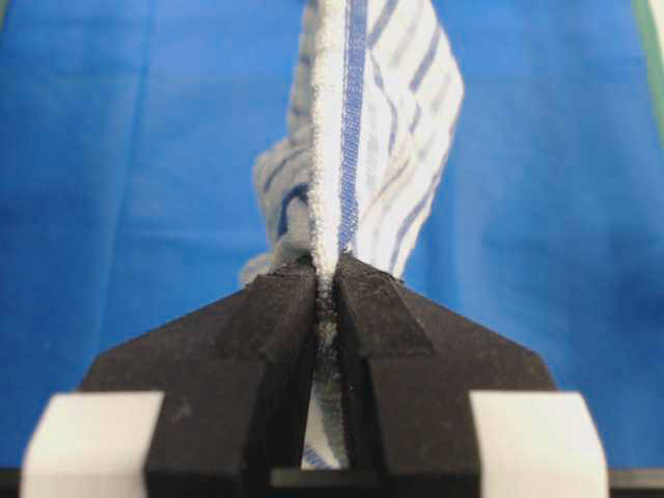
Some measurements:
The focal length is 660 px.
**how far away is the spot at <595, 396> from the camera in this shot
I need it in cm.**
55.4 cm.

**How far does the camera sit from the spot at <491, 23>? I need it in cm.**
73.5 cm.

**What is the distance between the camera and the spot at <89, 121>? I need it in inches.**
26.3 in.

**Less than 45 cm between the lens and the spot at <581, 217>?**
No.

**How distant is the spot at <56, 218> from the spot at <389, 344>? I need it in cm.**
58.0 cm.

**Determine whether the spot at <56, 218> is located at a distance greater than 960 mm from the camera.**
No.

